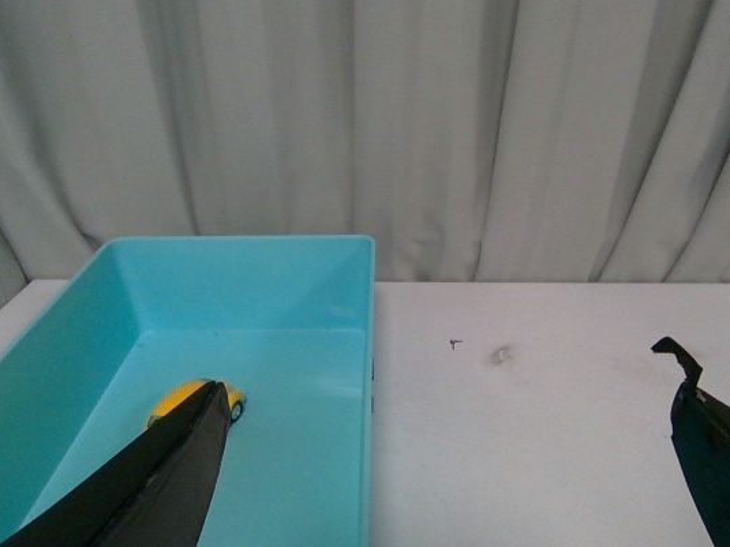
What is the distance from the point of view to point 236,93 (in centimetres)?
48.2

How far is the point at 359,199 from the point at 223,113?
148 millimetres

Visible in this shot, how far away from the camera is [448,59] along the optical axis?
45.3cm

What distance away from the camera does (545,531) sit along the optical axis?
1.164 feet

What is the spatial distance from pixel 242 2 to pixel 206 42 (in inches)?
1.83

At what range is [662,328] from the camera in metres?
0.54

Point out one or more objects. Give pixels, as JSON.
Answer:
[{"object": "yellow beetle toy", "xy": [176, 397]}, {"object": "teal bin", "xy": [300, 253]}]

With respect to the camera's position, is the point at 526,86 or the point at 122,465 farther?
the point at 526,86

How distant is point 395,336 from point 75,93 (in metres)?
0.36

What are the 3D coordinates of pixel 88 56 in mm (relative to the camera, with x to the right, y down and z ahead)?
(-232, -182, 464)

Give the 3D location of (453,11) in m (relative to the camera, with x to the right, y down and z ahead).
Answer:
(0.071, -0.210, 0.431)

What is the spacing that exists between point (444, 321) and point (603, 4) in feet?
1.03

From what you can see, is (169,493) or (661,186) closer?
(169,493)

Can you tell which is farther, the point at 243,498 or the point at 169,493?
the point at 243,498

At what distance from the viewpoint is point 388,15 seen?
434 mm

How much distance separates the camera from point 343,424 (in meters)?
0.43

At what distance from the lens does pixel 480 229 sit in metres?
0.56

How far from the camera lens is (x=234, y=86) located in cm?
47.9
